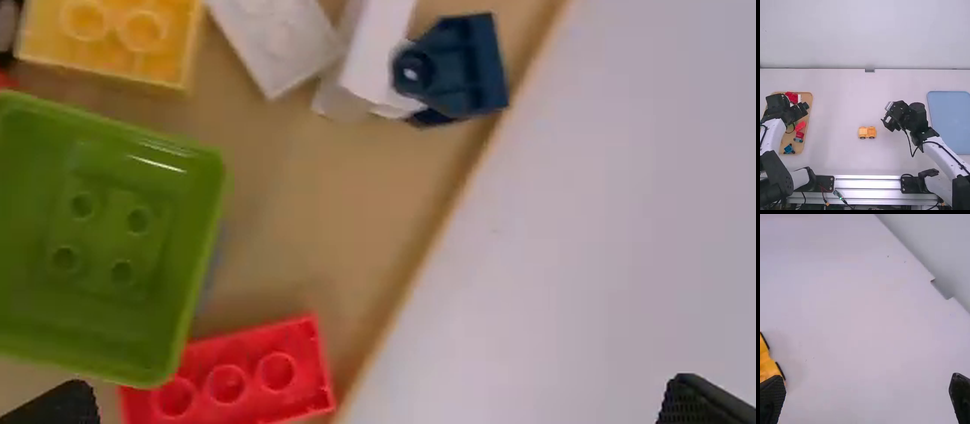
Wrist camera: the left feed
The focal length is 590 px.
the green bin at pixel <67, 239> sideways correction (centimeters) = 8.6 to the left
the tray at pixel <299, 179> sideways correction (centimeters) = 2.8 to the left
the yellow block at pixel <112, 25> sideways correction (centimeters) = 8.1 to the left
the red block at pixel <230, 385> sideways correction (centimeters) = 4.8 to the left
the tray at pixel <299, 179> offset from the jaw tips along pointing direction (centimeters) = 11.8
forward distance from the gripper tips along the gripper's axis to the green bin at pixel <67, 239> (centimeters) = 6.8
